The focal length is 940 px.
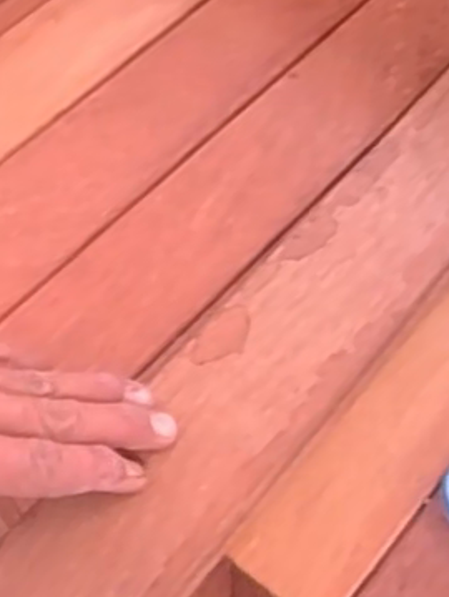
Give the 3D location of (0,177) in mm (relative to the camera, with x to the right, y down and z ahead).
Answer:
(-110, -59, 478)

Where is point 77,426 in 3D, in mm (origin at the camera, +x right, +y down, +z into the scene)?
(-54, 48, 349)

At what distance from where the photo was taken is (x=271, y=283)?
416 mm

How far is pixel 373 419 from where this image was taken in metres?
0.409

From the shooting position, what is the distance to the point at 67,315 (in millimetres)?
436

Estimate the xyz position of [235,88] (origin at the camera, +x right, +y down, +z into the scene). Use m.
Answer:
(0.006, -0.111, 0.510)

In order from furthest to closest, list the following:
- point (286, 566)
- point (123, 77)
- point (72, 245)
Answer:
1. point (123, 77)
2. point (72, 245)
3. point (286, 566)

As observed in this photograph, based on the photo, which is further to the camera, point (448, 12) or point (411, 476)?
point (448, 12)

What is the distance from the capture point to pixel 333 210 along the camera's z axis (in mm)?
440

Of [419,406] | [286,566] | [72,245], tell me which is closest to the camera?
[286,566]

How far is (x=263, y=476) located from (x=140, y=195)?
0.171 m

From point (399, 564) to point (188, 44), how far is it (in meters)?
0.304

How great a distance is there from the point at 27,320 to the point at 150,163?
0.106 m

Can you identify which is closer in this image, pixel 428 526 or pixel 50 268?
pixel 428 526

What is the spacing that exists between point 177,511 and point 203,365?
2.56 inches

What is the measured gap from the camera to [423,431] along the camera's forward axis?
1.325ft

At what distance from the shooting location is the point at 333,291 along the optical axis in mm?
415

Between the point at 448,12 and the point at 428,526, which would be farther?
the point at 448,12

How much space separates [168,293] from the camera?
44.1 cm

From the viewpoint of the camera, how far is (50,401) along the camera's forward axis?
35.2cm

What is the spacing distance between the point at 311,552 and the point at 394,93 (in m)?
0.260

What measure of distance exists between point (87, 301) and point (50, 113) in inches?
4.59

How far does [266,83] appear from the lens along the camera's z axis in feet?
1.679
